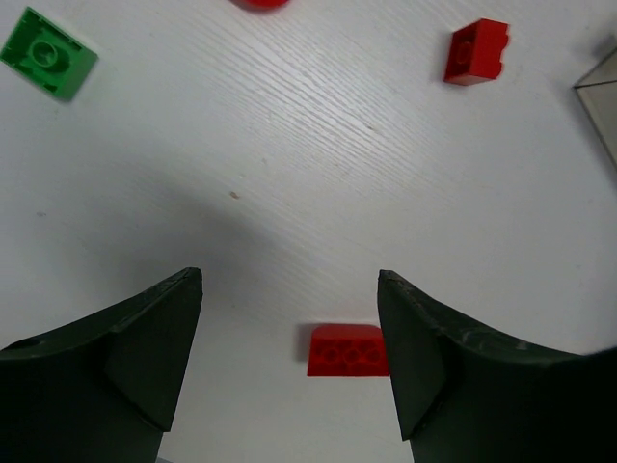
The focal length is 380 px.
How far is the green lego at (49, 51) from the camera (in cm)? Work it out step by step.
True size: about 3.2 cm
Endpoints: (30, 80), (64, 31)
Size in the image = sqrt((64 - 30)^2 + (80 - 31)^2) = 60 px
Distance = focal length * true size / size in the image = 380 * 3.2 / 60 = 20.3 cm
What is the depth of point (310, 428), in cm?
30.7
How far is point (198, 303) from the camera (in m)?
0.149
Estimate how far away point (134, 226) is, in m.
0.248
